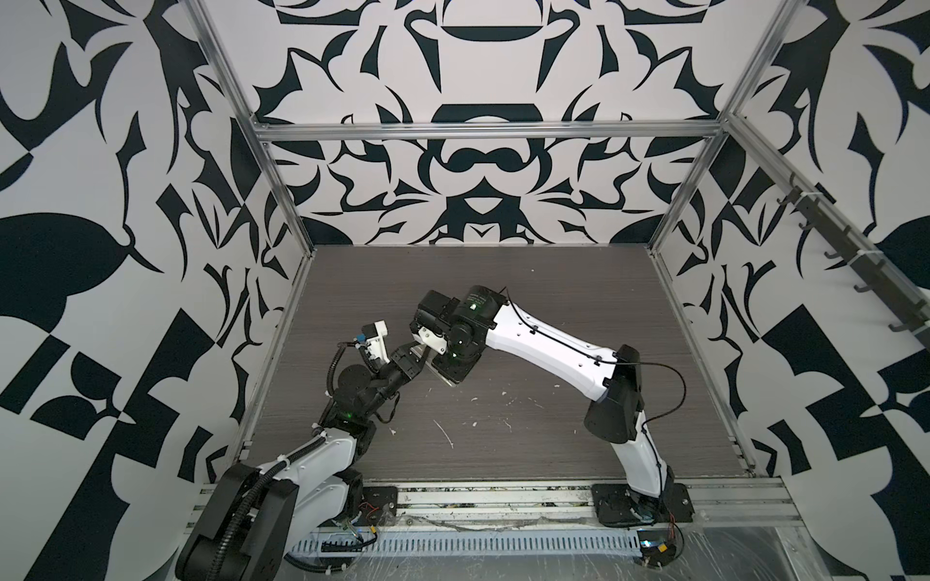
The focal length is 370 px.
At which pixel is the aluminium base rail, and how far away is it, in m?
(729, 505), 0.774 m
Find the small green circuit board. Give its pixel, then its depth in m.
(657, 547), 0.717 m
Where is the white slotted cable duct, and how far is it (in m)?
(406, 543), 0.716 m
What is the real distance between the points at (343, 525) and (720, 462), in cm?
80.8
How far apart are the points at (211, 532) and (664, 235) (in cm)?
130.9
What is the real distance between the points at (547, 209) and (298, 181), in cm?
75.7
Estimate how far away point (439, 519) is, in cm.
74.2
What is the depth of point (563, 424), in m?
0.86
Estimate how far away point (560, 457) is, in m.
0.82
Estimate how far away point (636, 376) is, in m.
0.51
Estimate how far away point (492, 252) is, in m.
1.23
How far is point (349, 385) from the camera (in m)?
0.63
